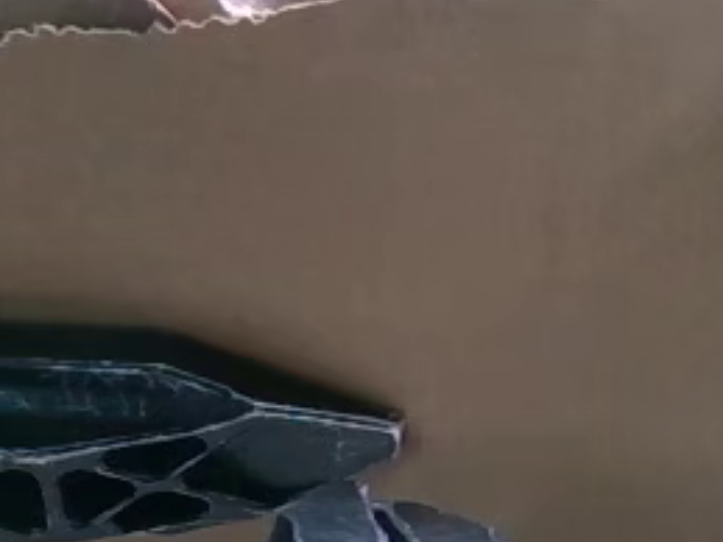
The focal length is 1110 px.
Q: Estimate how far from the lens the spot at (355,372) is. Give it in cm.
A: 11.1cm
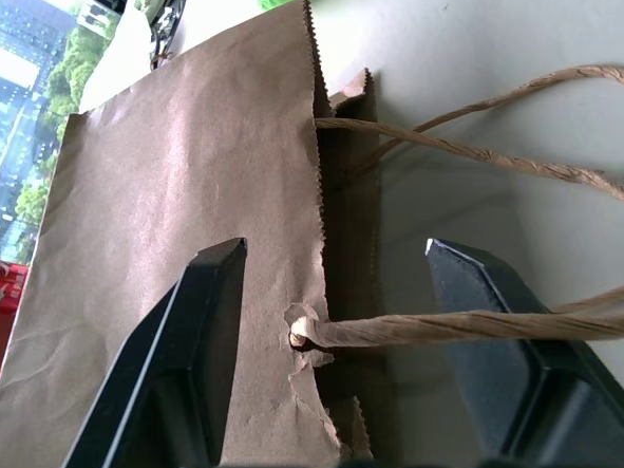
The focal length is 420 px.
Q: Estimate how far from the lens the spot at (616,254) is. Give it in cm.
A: 10.7cm
